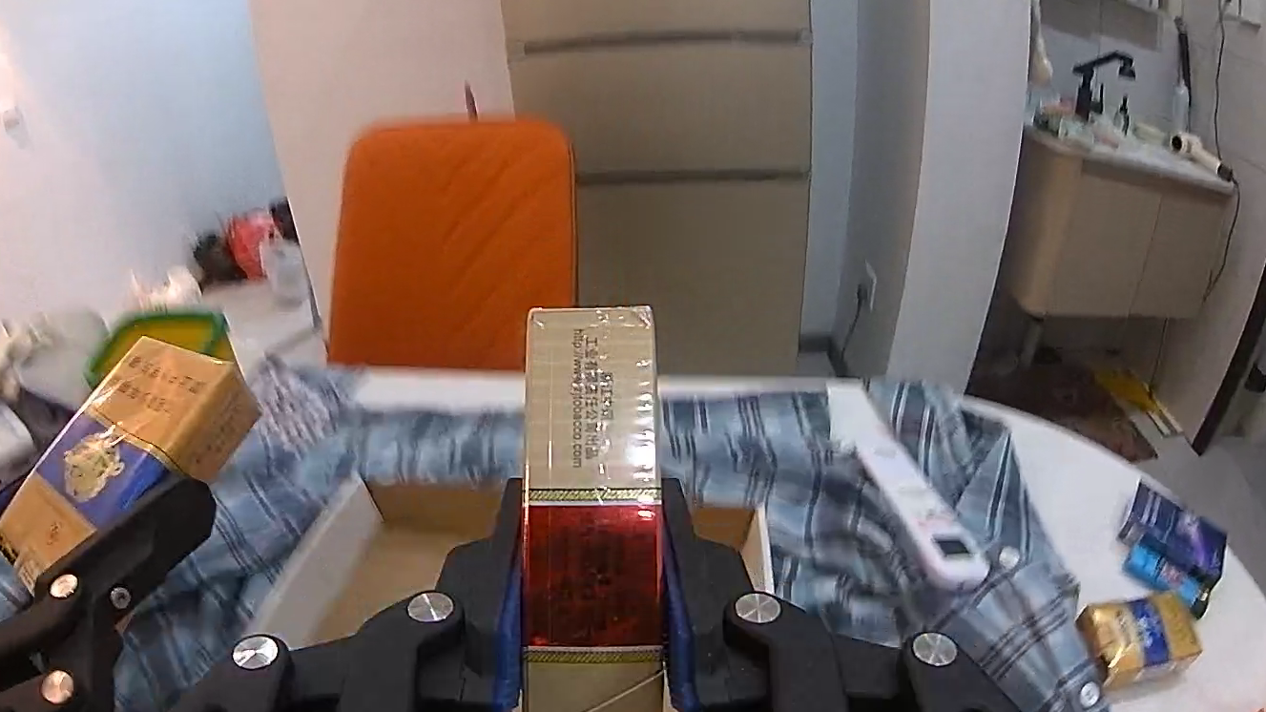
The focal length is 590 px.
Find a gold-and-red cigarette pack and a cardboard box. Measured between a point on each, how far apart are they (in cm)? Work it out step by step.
Gold-and-red cigarette pack: pixel (591, 492), depth: about 9.9 cm
Cardboard box: pixel (412, 512), depth: about 34.2 cm
Difference in the image plane: about 13.6 cm
Depth difference = 34.2 - 9.9 = 24.3 cm
Distance = sqrt(difference in the image plane^2 + depth difference^2) = sqrt(13.6^2 + 24.3^2) = 27.8 cm
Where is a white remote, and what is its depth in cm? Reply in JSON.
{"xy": [927, 512], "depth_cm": 29.2}
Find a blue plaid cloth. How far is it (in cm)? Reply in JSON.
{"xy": [927, 464], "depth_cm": 34.9}
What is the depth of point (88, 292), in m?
1.928
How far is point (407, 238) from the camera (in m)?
0.674
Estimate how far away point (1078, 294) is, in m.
1.044
